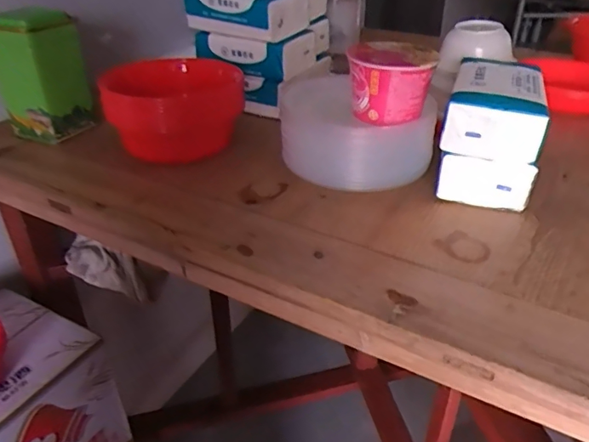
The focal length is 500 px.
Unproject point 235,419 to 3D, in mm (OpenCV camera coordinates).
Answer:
(-129, 432, 1098)

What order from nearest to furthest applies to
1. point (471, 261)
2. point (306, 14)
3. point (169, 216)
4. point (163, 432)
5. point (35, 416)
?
point (471, 261) < point (169, 216) < point (35, 416) < point (306, 14) < point (163, 432)

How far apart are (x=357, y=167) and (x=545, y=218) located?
0.199m

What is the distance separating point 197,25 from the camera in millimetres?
762

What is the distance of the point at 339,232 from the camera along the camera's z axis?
0.493 metres

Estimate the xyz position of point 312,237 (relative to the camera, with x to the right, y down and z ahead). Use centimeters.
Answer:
(1.8, 1.6, 48.5)

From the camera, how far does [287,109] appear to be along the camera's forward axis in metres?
0.624

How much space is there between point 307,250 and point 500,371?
19.1 cm

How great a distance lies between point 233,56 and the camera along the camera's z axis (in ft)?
2.452

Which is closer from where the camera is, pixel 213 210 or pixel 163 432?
pixel 213 210

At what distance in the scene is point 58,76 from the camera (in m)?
0.682

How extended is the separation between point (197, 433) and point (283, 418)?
0.190 m

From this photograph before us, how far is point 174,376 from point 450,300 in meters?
1.119

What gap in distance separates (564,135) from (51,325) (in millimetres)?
788

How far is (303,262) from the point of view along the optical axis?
456 millimetres

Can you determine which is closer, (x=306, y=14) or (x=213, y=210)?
(x=213, y=210)

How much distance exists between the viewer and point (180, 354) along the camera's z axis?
1.352m

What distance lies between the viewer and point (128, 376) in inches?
51.23

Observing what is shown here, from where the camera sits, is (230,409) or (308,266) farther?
(230,409)

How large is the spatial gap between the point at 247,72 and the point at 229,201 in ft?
0.917

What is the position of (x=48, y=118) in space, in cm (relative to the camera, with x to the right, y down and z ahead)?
(-32.0, -13.3, 65.6)

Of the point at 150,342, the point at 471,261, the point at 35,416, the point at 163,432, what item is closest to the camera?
the point at 471,261

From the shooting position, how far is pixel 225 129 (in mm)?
665
